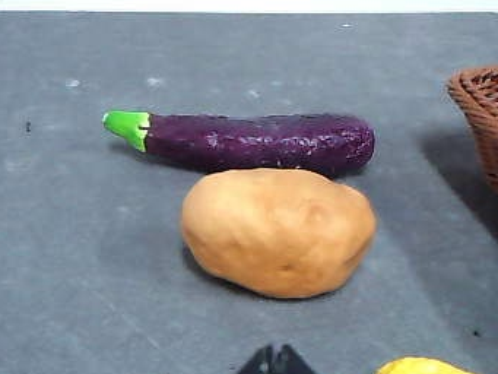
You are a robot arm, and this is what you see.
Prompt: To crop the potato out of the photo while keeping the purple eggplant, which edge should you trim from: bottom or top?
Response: bottom

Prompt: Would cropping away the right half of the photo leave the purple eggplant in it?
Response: no

